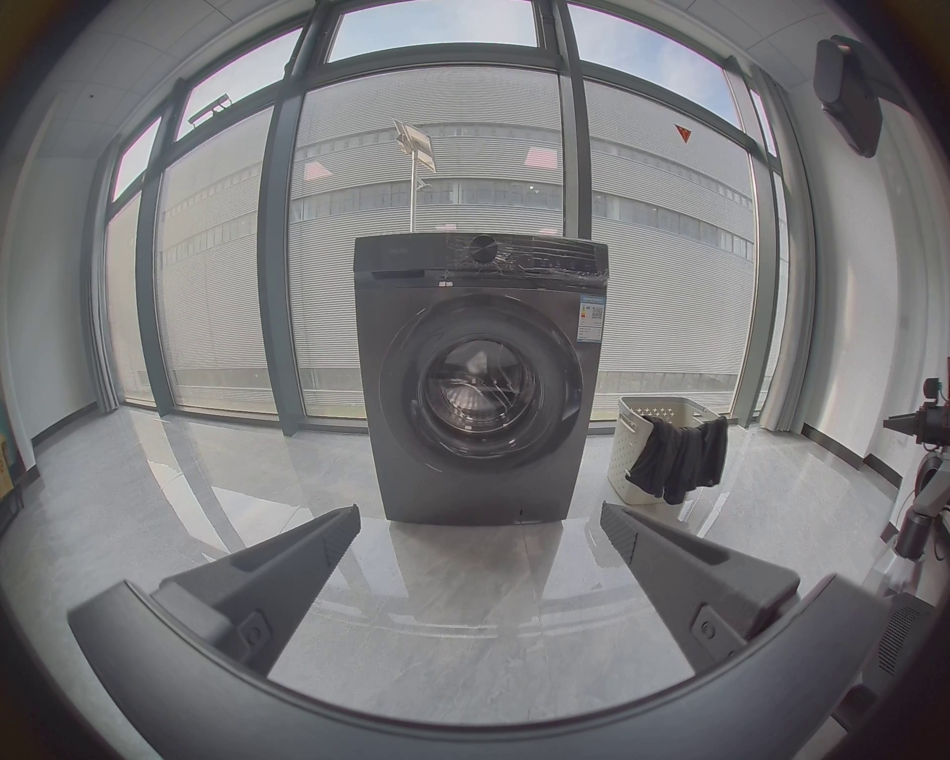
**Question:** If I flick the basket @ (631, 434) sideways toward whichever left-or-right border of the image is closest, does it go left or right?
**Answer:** right

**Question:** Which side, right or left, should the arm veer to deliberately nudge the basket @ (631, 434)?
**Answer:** right

